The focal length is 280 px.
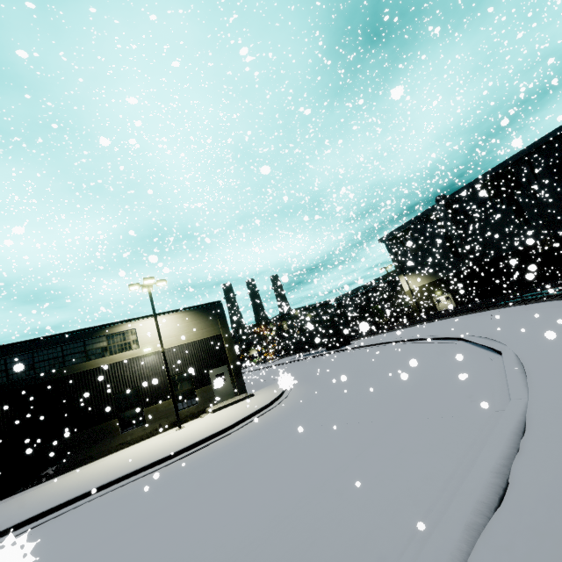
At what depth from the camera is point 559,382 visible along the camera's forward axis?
21.7 feet

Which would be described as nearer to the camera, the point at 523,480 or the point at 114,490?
the point at 523,480

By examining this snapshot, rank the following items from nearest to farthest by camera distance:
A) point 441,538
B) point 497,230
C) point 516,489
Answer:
point 441,538
point 516,489
point 497,230

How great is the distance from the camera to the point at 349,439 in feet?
26.3

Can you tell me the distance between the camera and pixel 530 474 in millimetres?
4000

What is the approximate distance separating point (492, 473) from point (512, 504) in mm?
669

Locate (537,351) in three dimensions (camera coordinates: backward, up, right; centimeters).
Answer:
(-934, -235, 854)

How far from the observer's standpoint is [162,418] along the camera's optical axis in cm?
1912

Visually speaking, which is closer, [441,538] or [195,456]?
[441,538]

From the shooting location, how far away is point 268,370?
151ft

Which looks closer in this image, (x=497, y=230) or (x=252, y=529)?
(x=252, y=529)

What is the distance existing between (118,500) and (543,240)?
45.7 meters

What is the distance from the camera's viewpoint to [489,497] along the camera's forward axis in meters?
3.79

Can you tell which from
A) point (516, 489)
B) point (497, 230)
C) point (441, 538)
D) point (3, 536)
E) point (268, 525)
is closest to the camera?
point (441, 538)

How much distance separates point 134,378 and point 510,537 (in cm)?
2071

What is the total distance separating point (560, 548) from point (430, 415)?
5.22m

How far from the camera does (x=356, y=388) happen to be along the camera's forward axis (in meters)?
13.8

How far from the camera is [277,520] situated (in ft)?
17.5

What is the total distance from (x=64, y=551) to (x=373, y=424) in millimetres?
8503

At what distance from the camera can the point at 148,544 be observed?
232 inches

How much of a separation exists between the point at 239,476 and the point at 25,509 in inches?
360

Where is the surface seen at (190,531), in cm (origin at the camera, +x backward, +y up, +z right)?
(-586, -523, -188)

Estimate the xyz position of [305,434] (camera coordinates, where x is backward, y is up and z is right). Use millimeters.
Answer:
(-9672, -5274, 831)
